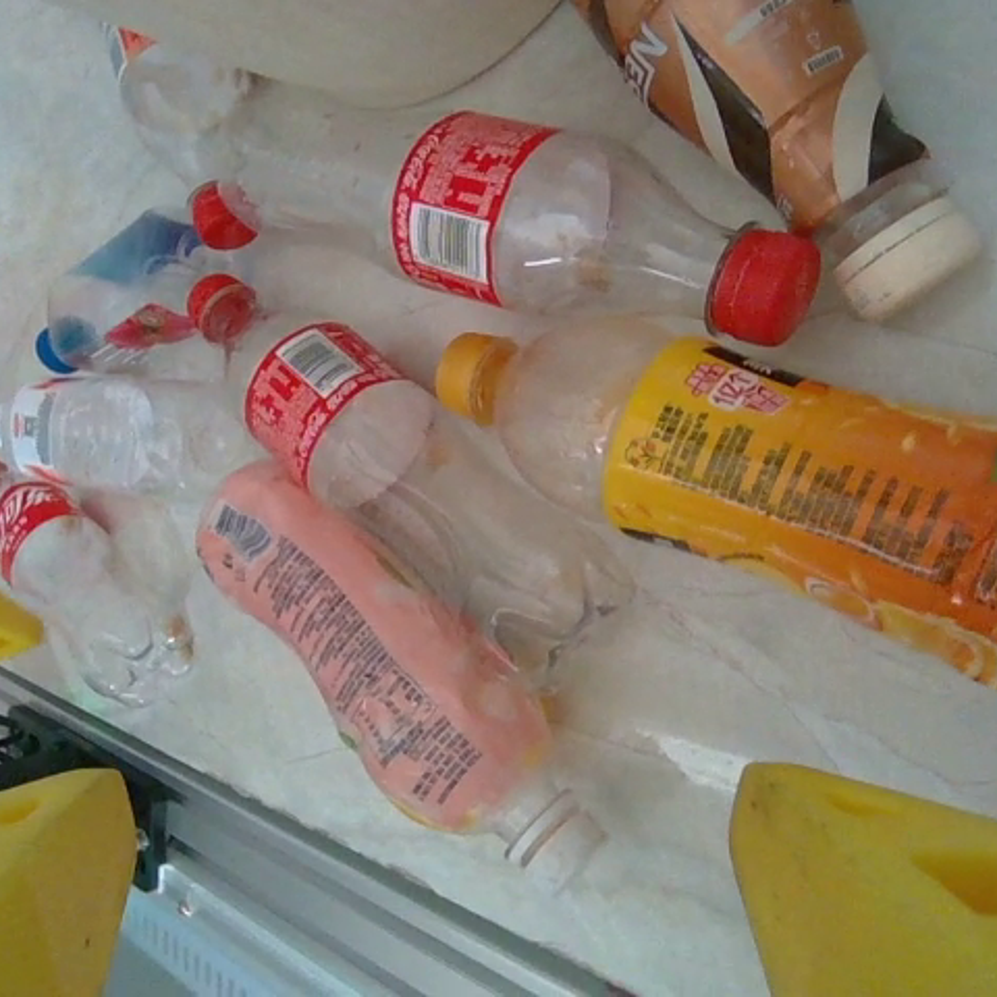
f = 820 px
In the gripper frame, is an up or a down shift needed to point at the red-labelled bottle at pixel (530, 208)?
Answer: up
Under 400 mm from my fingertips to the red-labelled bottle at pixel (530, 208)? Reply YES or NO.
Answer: YES
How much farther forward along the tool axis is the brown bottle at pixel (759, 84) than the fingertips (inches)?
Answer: 6.7 in
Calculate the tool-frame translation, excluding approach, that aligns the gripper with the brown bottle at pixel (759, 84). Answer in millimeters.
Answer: right 87 mm, up 77 mm
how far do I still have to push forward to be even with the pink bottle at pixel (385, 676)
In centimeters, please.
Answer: 16.5 cm
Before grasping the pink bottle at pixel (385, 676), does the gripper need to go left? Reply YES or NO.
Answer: YES
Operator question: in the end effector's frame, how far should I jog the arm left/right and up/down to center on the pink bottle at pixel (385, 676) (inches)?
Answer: left 0.5 in, down 4.4 in
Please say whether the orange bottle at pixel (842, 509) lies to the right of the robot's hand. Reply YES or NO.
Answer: YES
